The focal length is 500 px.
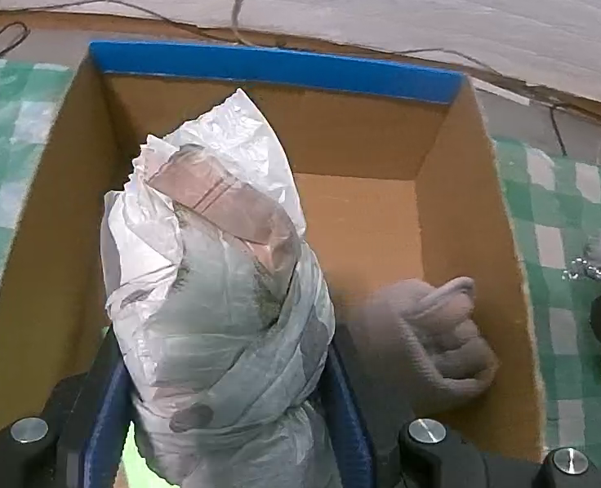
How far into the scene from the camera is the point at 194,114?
0.306 metres

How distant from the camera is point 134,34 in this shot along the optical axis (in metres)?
0.897

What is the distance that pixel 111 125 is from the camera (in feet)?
1.012

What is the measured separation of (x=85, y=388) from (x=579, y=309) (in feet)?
1.234

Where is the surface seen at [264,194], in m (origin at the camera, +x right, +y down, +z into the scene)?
(-0.007, -0.010, 0.101)

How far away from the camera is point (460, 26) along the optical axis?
863mm

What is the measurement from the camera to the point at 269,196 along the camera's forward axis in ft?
0.342

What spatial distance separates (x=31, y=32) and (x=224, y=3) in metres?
0.422

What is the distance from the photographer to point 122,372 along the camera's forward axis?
0.094m

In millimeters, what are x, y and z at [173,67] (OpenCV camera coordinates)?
(-72, -103, 271)

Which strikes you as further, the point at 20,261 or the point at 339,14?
the point at 339,14

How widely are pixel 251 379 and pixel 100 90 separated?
252mm

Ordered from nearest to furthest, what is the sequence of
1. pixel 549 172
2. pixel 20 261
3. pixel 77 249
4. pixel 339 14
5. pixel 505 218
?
pixel 20 261, pixel 505 218, pixel 77 249, pixel 549 172, pixel 339 14

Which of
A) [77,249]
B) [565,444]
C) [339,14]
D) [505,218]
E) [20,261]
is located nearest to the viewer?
[20,261]

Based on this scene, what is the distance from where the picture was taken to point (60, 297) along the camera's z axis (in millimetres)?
247

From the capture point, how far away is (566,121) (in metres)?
0.989

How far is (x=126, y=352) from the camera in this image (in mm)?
90

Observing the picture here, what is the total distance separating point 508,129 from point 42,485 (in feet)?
3.386

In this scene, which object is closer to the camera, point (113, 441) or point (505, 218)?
point (113, 441)

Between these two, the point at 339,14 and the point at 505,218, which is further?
the point at 339,14

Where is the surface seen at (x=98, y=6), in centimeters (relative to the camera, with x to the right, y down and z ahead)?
(-39.2, -47.2, 85.7)

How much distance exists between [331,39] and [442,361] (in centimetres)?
83.3

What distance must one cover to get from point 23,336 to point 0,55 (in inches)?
35.32
